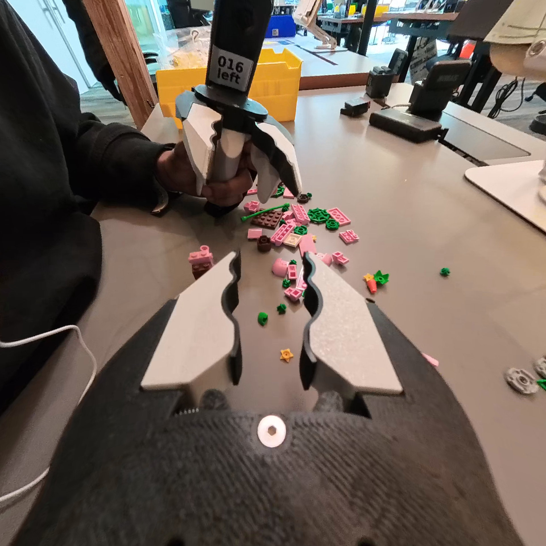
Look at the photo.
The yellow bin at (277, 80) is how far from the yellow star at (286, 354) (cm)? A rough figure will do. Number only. 53
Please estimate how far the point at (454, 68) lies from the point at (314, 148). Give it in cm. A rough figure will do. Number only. 34
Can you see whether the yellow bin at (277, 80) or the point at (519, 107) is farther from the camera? point at (519, 107)
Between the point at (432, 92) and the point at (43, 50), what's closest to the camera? point at (43, 50)
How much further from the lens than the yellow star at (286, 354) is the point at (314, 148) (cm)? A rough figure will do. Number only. 25
